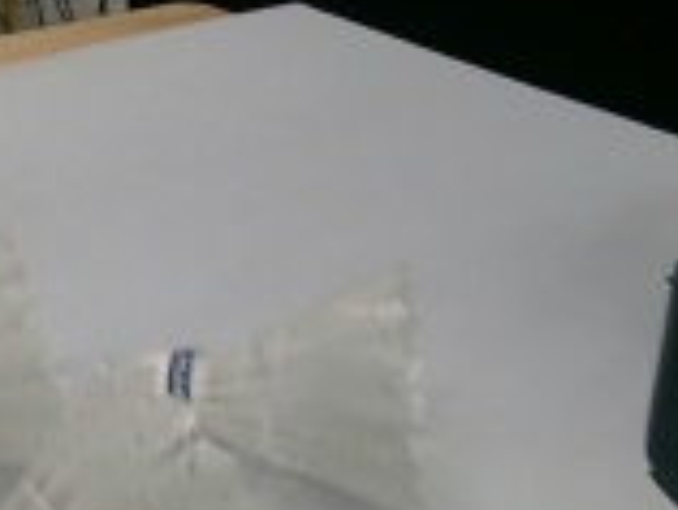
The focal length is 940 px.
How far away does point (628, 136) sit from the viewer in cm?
49.2

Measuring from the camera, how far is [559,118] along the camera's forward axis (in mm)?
501

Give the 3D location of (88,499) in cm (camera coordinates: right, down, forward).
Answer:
(-4.8, 4.7, 17.4)

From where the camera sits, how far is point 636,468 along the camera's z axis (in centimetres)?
27.4

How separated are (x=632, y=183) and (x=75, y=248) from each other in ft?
0.818

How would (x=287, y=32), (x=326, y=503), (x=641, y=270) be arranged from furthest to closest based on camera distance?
(x=287, y=32) > (x=641, y=270) > (x=326, y=503)

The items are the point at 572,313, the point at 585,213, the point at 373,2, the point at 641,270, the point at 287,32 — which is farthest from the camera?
the point at 373,2

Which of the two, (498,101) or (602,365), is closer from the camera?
(602,365)

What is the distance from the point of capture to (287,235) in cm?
36.2

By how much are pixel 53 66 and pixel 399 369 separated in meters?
0.339

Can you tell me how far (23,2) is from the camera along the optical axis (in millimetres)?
1640

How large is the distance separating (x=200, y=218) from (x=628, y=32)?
0.972m

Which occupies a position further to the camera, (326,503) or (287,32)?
(287,32)

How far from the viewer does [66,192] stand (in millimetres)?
368

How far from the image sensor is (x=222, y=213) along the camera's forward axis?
36.8 centimetres

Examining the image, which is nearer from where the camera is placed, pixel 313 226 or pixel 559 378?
pixel 559 378

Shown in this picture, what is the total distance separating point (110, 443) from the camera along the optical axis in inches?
7.09

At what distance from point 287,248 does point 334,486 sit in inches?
4.87

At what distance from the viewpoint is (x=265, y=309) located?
315 millimetres

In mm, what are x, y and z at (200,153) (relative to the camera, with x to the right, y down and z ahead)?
(-63, -45, 415)

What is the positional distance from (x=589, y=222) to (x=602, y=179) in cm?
4.6

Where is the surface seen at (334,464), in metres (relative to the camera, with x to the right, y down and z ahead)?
(-0.002, 0.051, 0.232)

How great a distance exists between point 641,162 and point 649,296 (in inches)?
4.91
